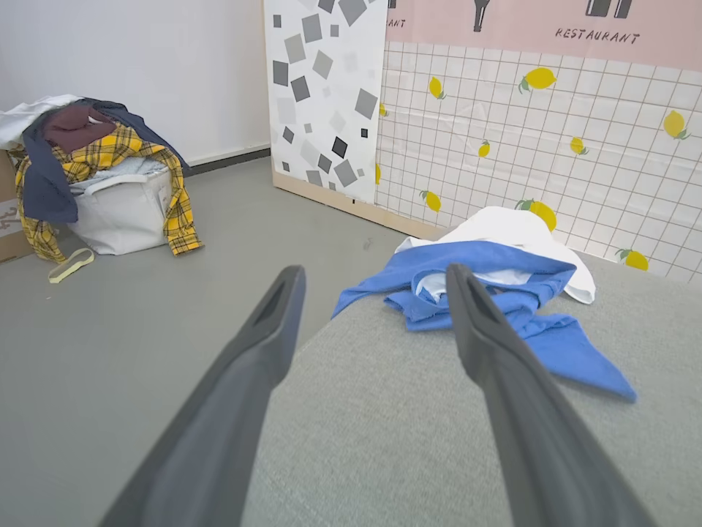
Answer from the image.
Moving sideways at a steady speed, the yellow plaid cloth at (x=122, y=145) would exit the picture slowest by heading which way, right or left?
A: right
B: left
A

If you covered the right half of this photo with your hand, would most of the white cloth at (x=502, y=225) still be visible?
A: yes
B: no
B

